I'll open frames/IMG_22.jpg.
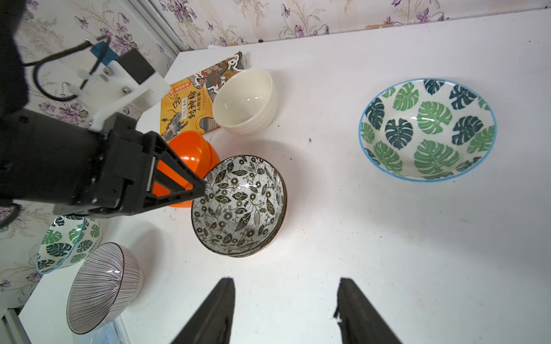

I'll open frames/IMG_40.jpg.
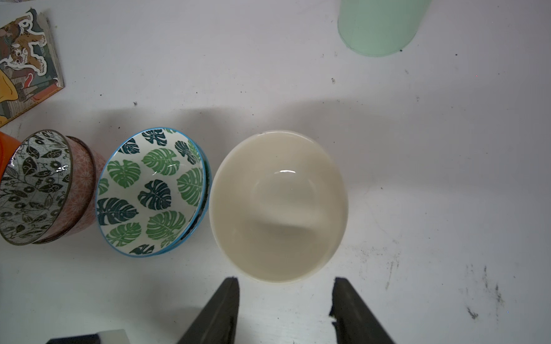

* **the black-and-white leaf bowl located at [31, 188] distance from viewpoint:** 0.27 meters
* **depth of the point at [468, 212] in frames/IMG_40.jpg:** 0.22 meters
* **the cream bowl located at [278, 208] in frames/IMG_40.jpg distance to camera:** 0.22 meters
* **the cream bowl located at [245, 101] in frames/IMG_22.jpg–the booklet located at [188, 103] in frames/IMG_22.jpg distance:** 0.18 meters
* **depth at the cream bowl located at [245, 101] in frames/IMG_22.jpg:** 0.40 meters
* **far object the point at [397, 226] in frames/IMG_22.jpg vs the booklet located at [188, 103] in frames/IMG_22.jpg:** the booklet located at [188, 103] in frames/IMG_22.jpg
